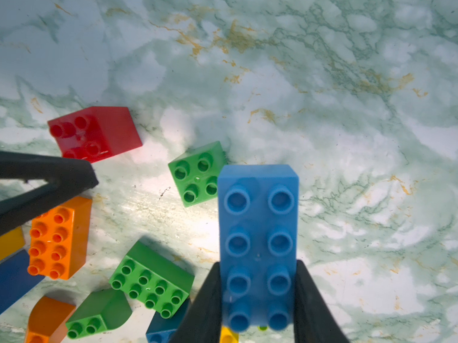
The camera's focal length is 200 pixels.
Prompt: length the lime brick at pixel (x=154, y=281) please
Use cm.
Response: Maybe 6.1 cm.

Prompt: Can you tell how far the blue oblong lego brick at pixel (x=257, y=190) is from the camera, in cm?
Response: It's about 7.5 cm away.

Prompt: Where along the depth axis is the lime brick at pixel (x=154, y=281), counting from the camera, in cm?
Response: About 17.5 cm from the camera.

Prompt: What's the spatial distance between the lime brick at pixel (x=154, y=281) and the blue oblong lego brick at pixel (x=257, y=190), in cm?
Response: 15.9 cm

